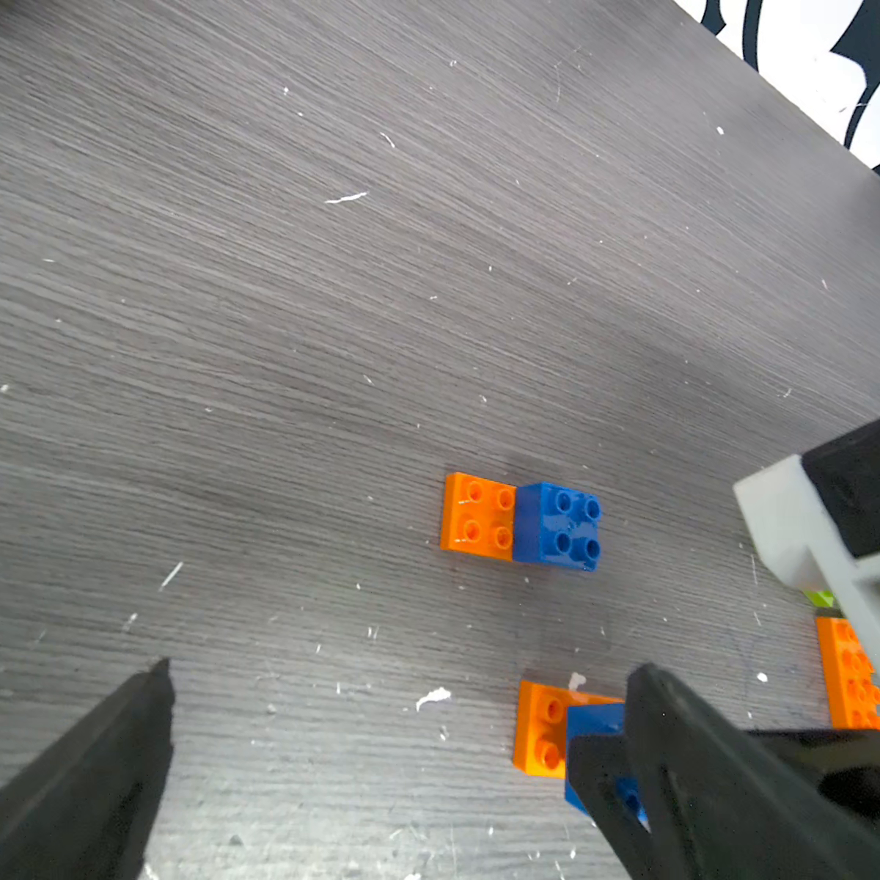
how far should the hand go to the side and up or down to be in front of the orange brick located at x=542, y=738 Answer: It needs 2.6 inches right and 4.6 inches down.
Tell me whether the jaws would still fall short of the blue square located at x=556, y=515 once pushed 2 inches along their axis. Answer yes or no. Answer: yes
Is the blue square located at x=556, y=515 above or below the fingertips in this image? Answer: The blue square located at x=556, y=515 appears above the fingertips in the image.
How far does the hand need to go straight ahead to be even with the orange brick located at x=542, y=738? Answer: The orange brick located at x=542, y=738: 2.7 inches.
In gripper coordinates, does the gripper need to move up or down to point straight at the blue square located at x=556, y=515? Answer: It's down.
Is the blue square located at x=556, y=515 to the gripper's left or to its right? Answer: Should be right.
